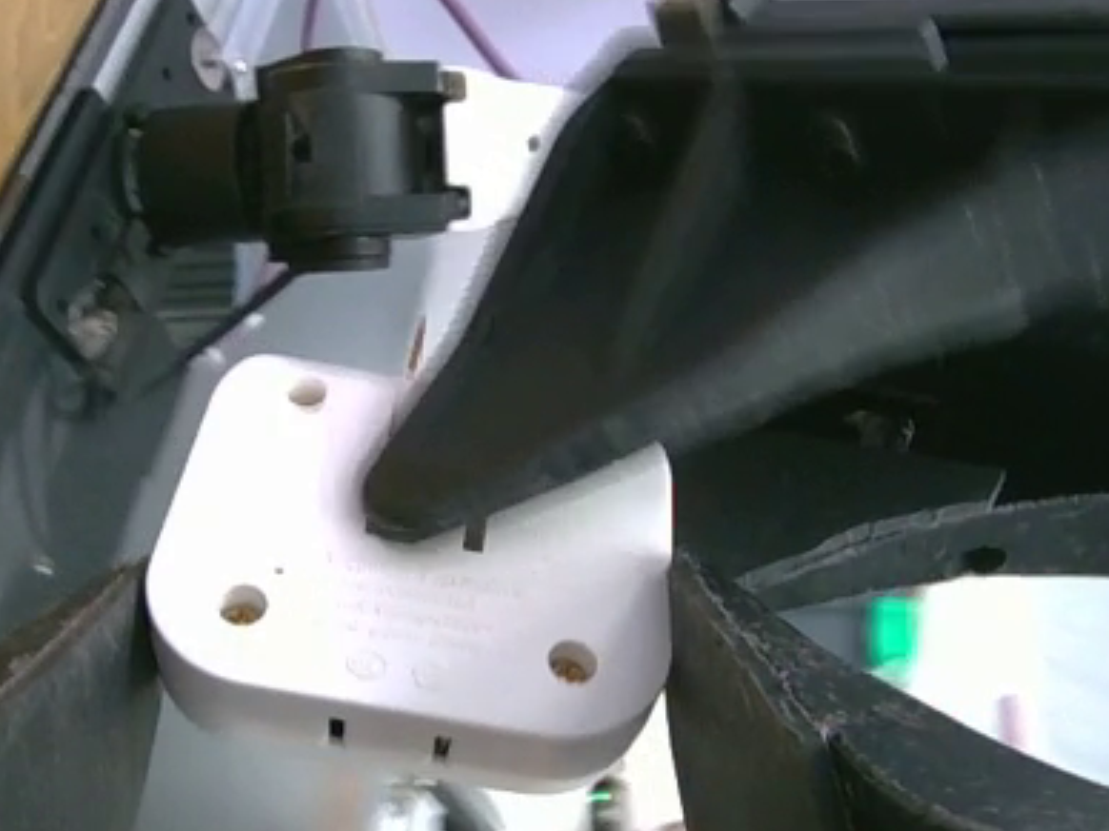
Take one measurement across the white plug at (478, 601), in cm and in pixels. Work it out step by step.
True size ≈ 6.4 cm
Edges: (169, 512), (669, 657)
Apparent size = √((669 - 169)² + (657 - 512)²) = 521 px
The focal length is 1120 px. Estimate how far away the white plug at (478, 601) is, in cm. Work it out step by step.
Distance from the camera = focal length × true size / apparent size = 1120 × 6.4 / 521 = 13.8 cm
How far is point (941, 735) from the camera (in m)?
0.09
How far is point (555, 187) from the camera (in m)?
0.16
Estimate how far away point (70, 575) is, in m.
0.46
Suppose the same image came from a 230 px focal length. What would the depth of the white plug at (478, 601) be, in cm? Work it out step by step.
Distance from the camera = focal length × true size / apparent size = 230 × 6.4 / 521 = 2.8 cm
